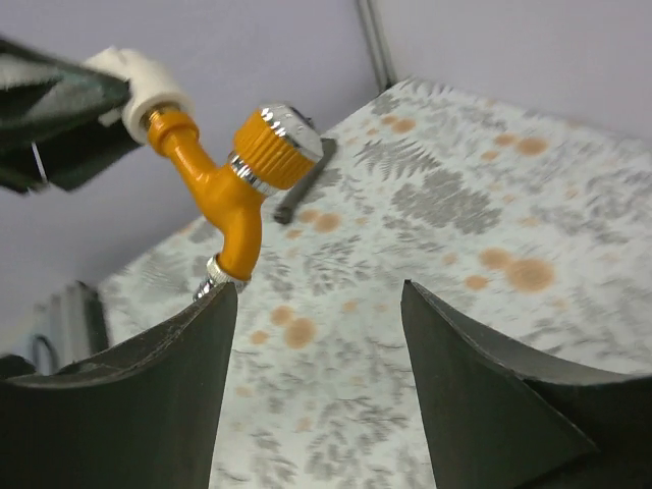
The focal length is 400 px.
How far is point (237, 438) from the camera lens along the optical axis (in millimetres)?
416

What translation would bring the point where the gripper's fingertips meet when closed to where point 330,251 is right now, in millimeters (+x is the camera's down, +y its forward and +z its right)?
(-10, 401, 11)

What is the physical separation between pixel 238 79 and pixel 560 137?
520 mm

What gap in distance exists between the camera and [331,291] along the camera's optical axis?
0.503 m

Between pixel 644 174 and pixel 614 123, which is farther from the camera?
pixel 614 123

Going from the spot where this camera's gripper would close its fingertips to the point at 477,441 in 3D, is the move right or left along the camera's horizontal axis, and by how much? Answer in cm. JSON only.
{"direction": "right", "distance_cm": 3.3}

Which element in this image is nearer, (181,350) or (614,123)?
(181,350)

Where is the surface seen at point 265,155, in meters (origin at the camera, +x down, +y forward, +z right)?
(-0.040, 0.177, -0.026)

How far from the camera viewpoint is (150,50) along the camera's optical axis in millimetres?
609

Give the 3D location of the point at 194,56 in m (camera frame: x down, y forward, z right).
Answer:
(-0.308, 0.644, -0.212)

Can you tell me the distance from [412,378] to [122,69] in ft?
1.149

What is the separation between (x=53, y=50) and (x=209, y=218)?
0.535m

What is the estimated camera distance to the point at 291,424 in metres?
0.407

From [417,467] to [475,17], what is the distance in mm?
596

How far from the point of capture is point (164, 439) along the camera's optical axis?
0.081 m

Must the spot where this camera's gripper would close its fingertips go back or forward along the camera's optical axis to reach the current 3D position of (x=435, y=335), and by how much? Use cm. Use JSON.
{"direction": "back", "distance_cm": 4.2}

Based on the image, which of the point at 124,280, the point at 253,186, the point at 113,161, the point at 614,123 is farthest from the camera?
the point at 124,280

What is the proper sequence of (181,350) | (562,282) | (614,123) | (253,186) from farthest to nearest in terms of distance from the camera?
(614,123), (562,282), (253,186), (181,350)

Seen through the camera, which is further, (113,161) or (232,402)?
(232,402)

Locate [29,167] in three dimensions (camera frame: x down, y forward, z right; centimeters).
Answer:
(-4.7, 23.5, -17.6)

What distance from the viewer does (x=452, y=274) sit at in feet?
1.501

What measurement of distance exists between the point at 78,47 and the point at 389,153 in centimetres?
48.3

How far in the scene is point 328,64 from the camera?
0.772 meters

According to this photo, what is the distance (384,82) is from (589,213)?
53.0cm

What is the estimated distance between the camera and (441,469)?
0.340 ft

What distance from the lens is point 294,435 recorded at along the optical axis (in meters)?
0.398

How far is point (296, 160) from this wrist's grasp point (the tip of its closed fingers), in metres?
0.064
